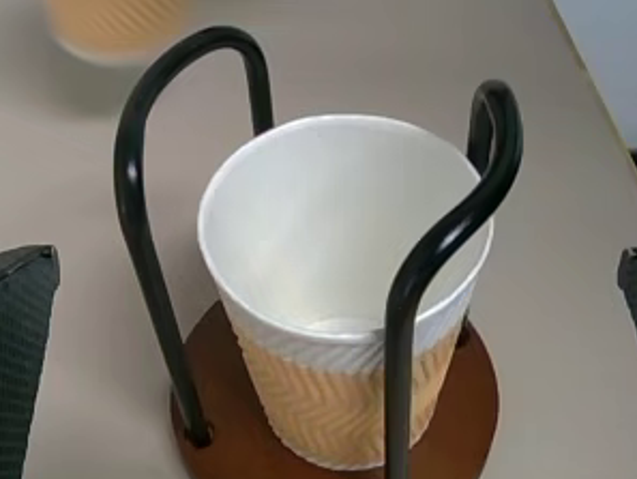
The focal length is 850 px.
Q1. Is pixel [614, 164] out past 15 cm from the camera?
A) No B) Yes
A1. B

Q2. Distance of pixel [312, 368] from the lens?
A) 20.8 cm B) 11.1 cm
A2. A

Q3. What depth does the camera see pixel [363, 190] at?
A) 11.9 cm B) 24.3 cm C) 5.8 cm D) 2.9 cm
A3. B

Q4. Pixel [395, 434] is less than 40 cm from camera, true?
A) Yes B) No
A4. A

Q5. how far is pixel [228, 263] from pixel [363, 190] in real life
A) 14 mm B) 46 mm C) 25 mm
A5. B

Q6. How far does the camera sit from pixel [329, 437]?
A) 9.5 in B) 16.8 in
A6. A

